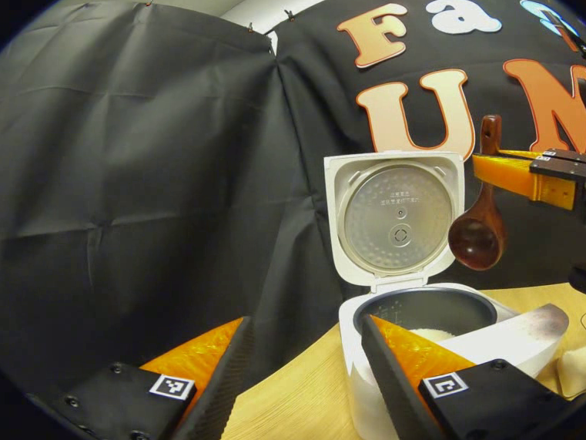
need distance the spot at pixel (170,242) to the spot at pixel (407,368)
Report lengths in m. approx 0.579 m
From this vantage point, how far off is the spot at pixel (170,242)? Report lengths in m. Approximately 0.544 m.
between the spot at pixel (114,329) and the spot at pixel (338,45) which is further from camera The spot at pixel (338,45), it's more distant.
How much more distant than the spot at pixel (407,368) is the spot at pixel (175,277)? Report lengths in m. 0.469 m.
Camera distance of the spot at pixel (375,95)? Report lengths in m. Its depth is about 0.587 m.
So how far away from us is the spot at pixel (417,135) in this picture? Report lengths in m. I'd say 0.529 m.
